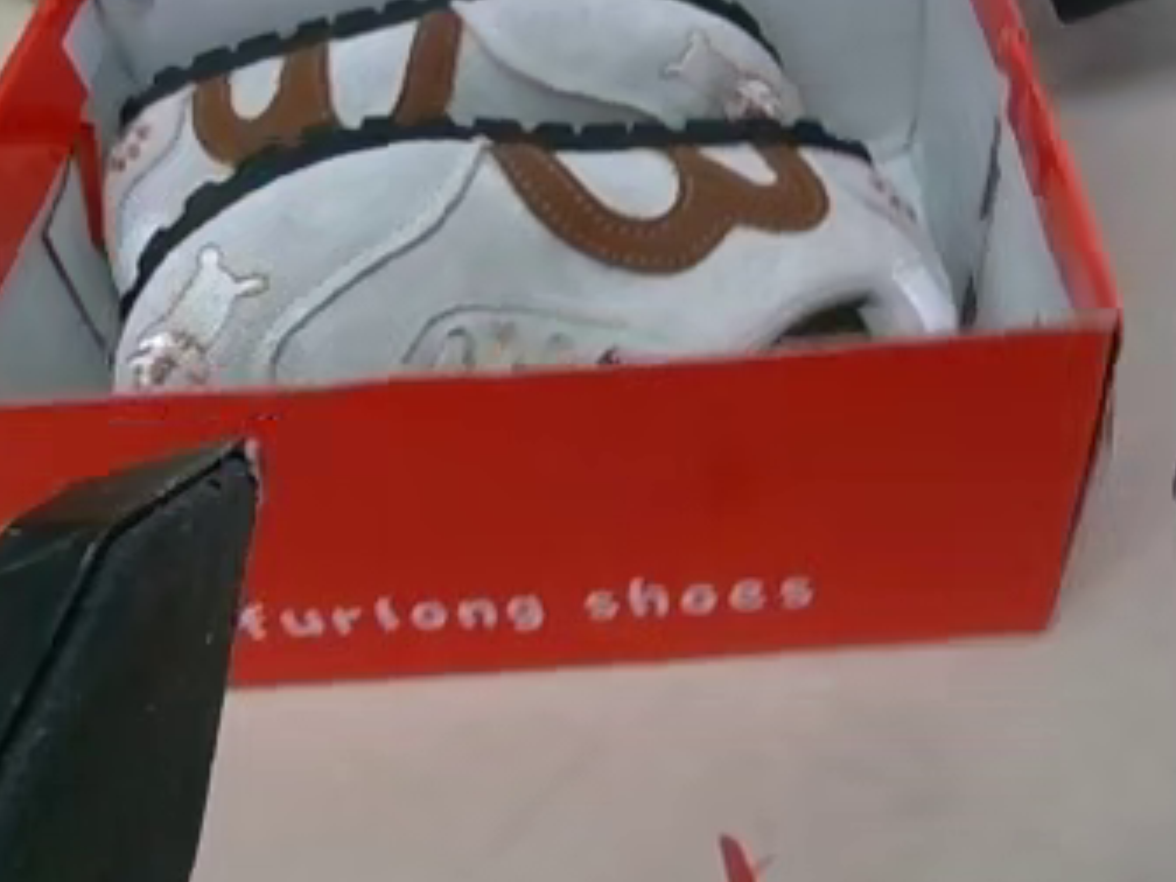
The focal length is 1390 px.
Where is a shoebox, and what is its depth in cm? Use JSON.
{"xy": [841, 491], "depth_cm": 22.7}
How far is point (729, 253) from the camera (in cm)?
24.6
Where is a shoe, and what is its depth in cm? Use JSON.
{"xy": [561, 43], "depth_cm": 29.6}
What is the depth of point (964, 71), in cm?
28.3
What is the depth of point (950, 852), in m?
0.230
